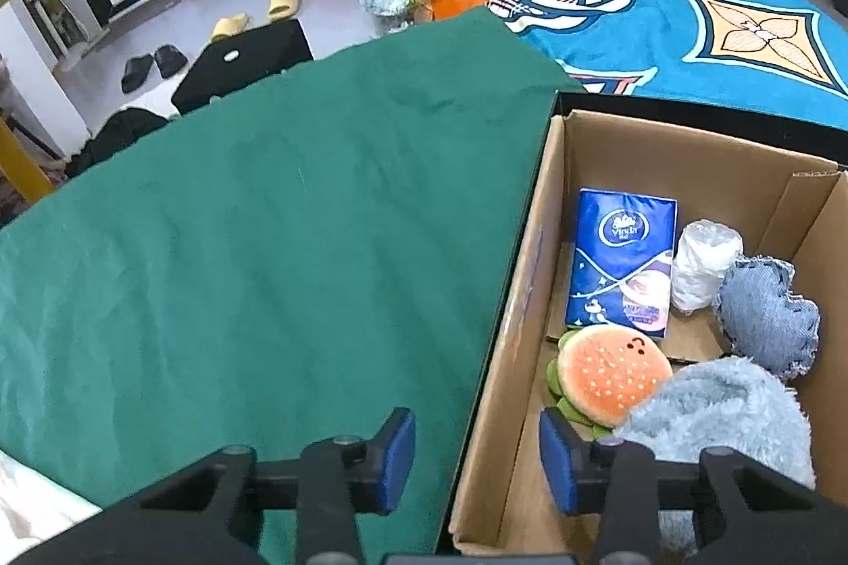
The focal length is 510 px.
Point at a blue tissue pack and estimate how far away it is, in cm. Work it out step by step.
Location: (625, 261)
Edges: (573, 257), (671, 268)
Apparent span = √((671 - 573)² + (268 - 257)²) = 99 px
Physical span ≈ 4.6 cm
Depth = focal length × physical span / apparent span = 510 × 4.6 / 99 = 23.7 cm
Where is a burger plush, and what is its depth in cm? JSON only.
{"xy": [611, 372], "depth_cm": 20.7}
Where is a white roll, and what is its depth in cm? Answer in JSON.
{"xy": [706, 264], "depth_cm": 21.7}
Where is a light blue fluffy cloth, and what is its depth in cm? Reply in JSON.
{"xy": [723, 416], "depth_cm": 14.2}
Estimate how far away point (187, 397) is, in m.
0.270
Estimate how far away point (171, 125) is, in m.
0.419
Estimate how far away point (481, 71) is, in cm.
39.5
